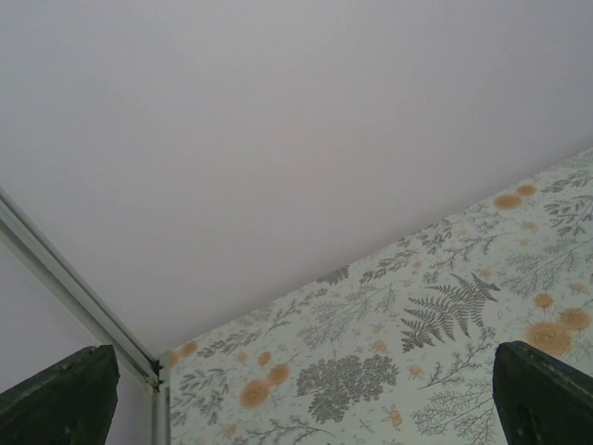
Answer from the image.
Prompt: Of the surface at 90,148 and the surface at 201,370, which sits deeper in the scene?
(A) the surface at 201,370
(B) the surface at 90,148
Response: (A)

Prompt: Could you estimate how far the surface at 382,37 is from the camera?
(A) 270 mm
(B) 526 mm
(C) 1024 mm
(D) 139 mm
Response: (B)

Prompt: What's the z-distance of the surface at 443,299 from the camera?
(A) 268 mm
(B) 65 mm
(C) 547 mm
(D) 132 mm
Response: (C)

Prompt: Checking: how far is the surface at 74,234 from my camera right now?
(A) 536 mm
(B) 321 mm
Response: (A)

Prompt: How far away does the surface at 316,336 sit from the point where this was shot?
(A) 1024 mm
(B) 571 mm
(C) 319 mm
Response: (B)

